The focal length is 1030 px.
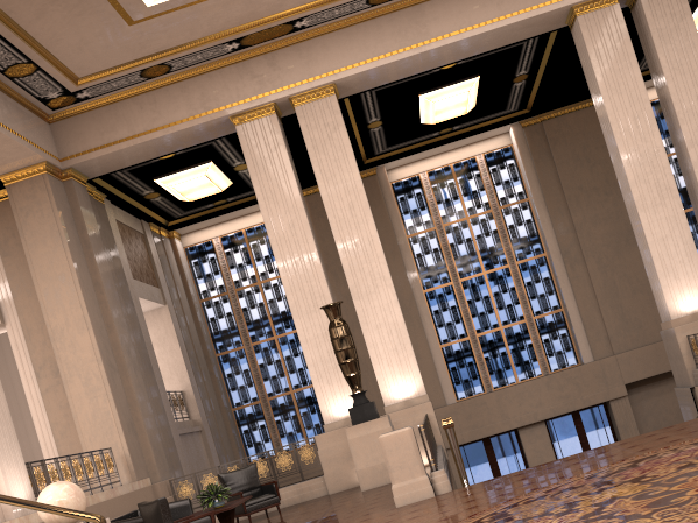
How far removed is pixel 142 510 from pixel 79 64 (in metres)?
7.21

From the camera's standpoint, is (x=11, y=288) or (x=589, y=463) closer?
(x=589, y=463)

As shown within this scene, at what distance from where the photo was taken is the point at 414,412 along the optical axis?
16087 millimetres

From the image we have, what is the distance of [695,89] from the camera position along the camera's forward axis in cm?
1664

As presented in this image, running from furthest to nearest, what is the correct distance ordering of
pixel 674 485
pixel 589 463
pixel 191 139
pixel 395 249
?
pixel 395 249 → pixel 191 139 → pixel 589 463 → pixel 674 485

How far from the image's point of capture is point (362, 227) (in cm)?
1680

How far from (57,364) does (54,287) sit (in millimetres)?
1217

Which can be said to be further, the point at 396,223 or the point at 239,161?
the point at 396,223

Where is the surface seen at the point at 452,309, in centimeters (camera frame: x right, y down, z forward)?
(241, 112, 2385)

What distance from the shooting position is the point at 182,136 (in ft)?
57.2

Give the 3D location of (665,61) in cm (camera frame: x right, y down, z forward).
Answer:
(505, -317, 1672)

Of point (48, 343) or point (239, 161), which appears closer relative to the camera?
point (48, 343)

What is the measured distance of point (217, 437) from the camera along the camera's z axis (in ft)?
73.1

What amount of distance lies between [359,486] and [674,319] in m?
5.64

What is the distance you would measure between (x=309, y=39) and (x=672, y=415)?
12041mm

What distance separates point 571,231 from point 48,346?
11.9 meters

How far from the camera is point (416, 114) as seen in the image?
21.1m

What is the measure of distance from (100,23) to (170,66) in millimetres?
2125

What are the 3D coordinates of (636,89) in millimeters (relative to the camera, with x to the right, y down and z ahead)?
(4594, -2726, 16697)

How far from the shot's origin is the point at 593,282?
2301cm

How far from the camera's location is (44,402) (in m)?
16.9

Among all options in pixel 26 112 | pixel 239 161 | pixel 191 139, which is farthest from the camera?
pixel 239 161

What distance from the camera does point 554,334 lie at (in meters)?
23.6
